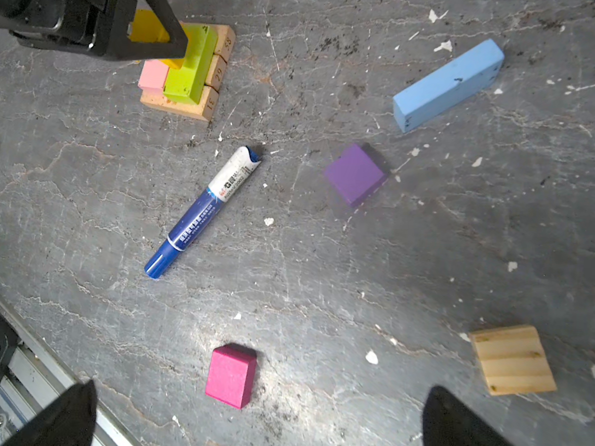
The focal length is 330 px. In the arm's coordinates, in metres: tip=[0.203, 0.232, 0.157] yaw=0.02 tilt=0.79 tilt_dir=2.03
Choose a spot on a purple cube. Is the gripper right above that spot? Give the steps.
Purple cube: pixel (354, 175)
Spot straight below the gripper: (341, 338)
Error right in the image ≈ 0.017 m
Error up in the image ≈ 0.100 m
Image right, in the arm's axes = (cos(yaw), sin(yaw)) = (cos(0.02), sin(0.02)) = (1.000, 0.020)
Image up, in the arm's axes = (-sin(yaw), cos(yaw)) = (-0.020, 1.000)
Move = error right × image right + error up × image up = 0.017 × (1.000, 0.020) + 0.100 × (-0.020, 1.000) = (0.015, 0.100) m
Goal = tip + move = (0.203, 0.232) + (0.015, 0.100) = (0.218, 0.332) m
Length of the move = √(0.015² + 0.100²) = 0.101 m
Lined up (within 0.02 m)? 0.101 ≥ 0.02, so no
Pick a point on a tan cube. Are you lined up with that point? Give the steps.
Tan cube: pixel (511, 354)
Spot straight below the gripper: (341, 338)
Error right in the image ≈ 0.091 m
Error up in the image ≈ -0.003 m
Image right, in the arm's axes = (cos(yaw), sin(yaw)) = (cos(0.02), sin(0.02)) = (1.000, 0.020)
Image up, in the arm's axes = (-sin(yaw), cos(yaw)) = (-0.020, 1.000)
Move = error right × image right + error up × image up = 0.091 × (1.000, 0.020) + (-0.003) × (-0.020, 1.000) = (0.091, -0.001) m
Goal = tip + move = (0.203, 0.232) + (0.091, -0.001) = (0.294, 0.231) m
Length of the move = √(0.091² + (-0.001)²) = 0.091 m
Lined up (within 0.02 m)? 0.091 ≥ 0.02, so no
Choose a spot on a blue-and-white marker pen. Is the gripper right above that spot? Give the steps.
Blue-and-white marker pen: pixel (244, 161)
Spot straight below the gripper: (341, 338)
Error right in the image ≈ -0.063 m
Error up in the image ≈ 0.120 m
Image right, in the arm's axes = (cos(yaw), sin(yaw)) = (cos(0.02), sin(0.02)) = (1.000, 0.020)
Image up, in the arm's axes = (-sin(yaw), cos(yaw)) = (-0.020, 1.000)
Move = error right × image right + error up × image up = -0.063 × (1.000, 0.020) + 0.120 × (-0.020, 1.000) = (-0.065, 0.119) m
Goal = tip + move = (0.203, 0.232) + (-0.065, 0.119) = (0.138, 0.351) m
Length of the move = √((-0.065)² + 0.119²) = 0.136 m
Lined up (within 0.02 m)? 0.136 ≥ 0.02, so no
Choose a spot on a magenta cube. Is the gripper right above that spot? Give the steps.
Magenta cube: pixel (234, 363)
Spot straight below the gripper: (341, 338)
Error right in the image ≈ -0.072 m
Error up in the image ≈ -0.017 m
Image right, in the arm's axes = (cos(yaw), sin(yaw)) = (cos(0.02), sin(0.02)) = (1.000, 0.020)
Image up, in the arm's axes = (-sin(yaw), cos(yaw)) = (-0.020, 1.000)
Move = error right × image right + error up × image up = -0.072 × (1.000, 0.020) + (-0.017) × (-0.020, 1.000) = (-0.072, -0.018) m
Goal = tip + move = (0.203, 0.232) + (-0.072, -0.018) = (0.131, 0.214) m
Length of the move = √((-0.072)² + (-0.018)²) = 0.074 m
Lined up (within 0.02 m)? 0.074 ≥ 0.02, so no
